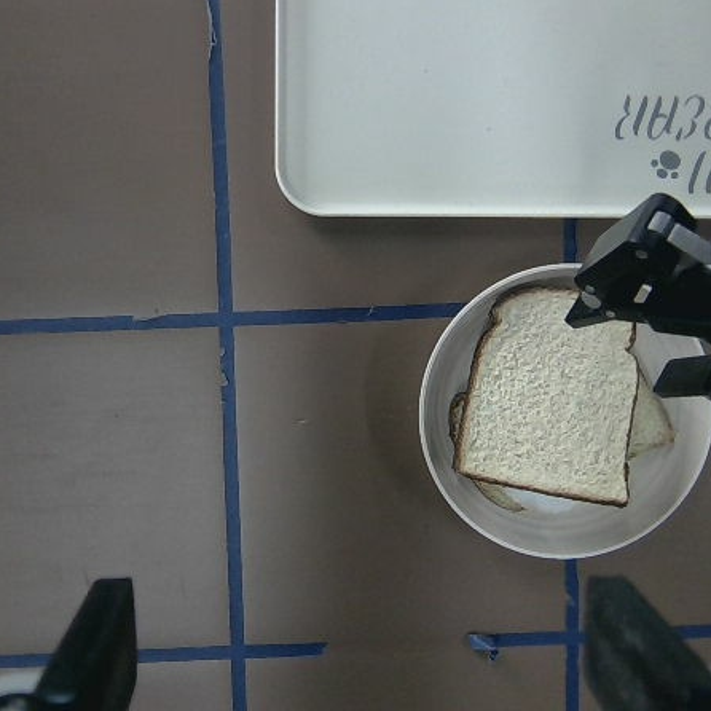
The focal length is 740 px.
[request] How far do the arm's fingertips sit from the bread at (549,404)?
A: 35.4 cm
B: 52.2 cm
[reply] A
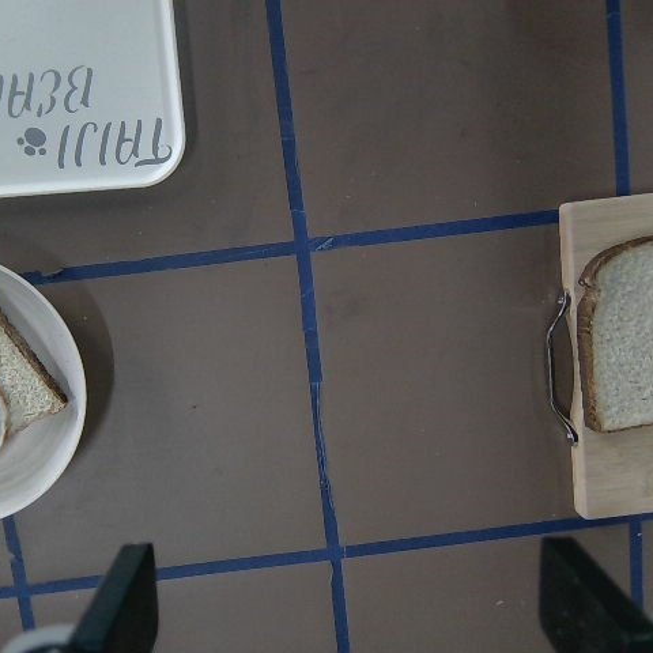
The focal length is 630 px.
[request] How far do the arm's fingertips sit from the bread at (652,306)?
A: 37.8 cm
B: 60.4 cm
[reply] A
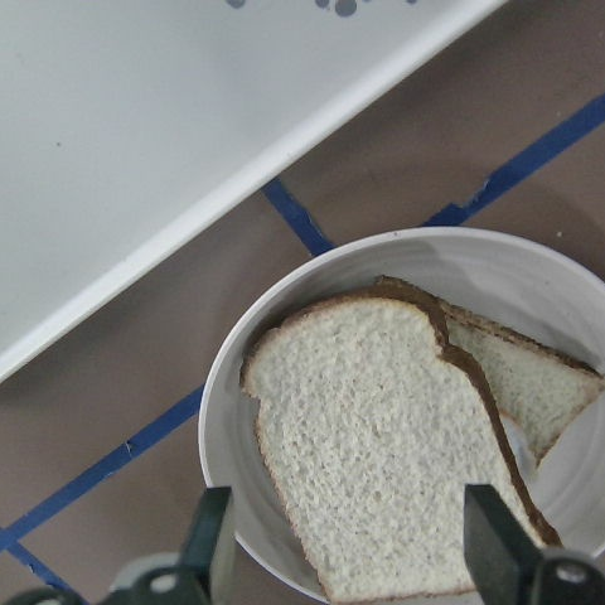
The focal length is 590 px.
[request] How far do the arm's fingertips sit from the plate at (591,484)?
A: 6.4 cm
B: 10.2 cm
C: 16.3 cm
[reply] C
